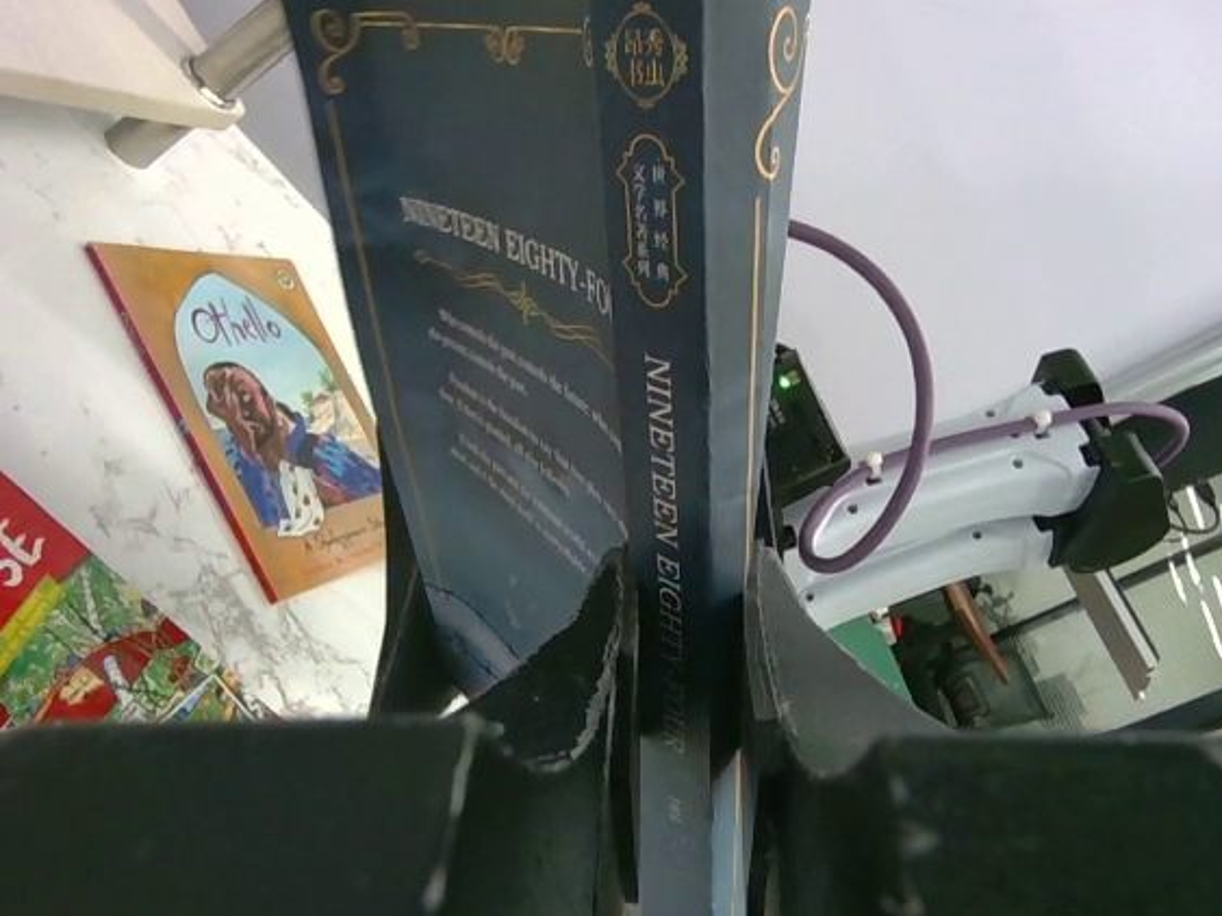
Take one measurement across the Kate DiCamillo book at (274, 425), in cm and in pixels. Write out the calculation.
Actual size ≈ 19.5 cm
Edge pixels: (187, 252), (348, 570)
Size in the image = √((348 - 187)² + (570 - 252)²) = 356 px
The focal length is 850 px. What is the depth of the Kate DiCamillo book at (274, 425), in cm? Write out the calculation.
Distance = focal length · actual size / size in the image = 850 · 19.5 / 356 = 46.6 cm
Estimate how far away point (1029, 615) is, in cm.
410.4
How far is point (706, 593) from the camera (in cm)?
11.2
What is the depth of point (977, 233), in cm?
74.6
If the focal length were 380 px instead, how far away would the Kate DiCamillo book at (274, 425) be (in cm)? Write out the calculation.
Distance = focal length · actual size / size in the image = 380 · 19.5 / 356 = 20.8 cm
